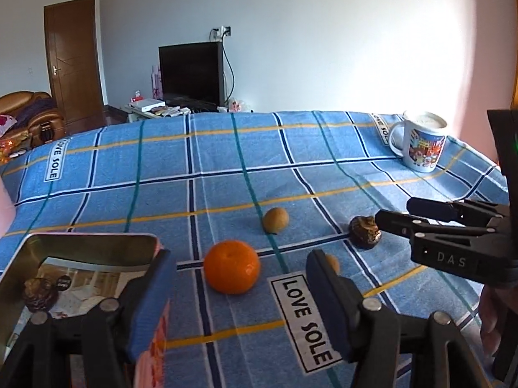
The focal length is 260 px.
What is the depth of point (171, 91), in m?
1.922
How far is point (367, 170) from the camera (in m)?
0.387
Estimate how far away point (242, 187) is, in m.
0.340
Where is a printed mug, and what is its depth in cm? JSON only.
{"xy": [421, 141], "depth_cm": 35.9}
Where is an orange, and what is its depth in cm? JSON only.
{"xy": [232, 267], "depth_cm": 19.0}
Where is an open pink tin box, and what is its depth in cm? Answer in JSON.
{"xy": [51, 305], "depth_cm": 16.3}
